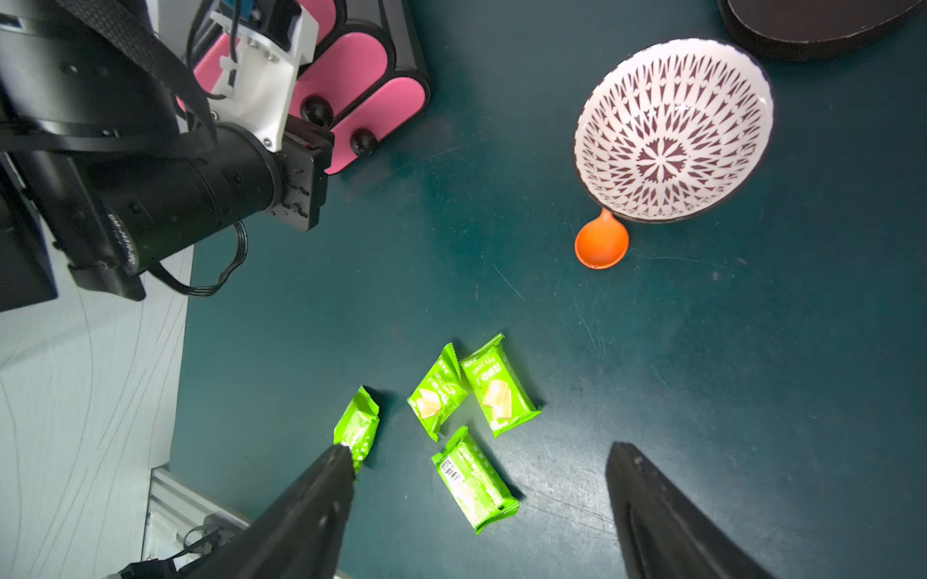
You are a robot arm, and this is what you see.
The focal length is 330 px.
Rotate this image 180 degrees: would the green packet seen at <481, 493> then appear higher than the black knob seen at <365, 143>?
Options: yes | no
yes

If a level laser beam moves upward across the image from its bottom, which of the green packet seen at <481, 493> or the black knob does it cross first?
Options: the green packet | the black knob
the green packet

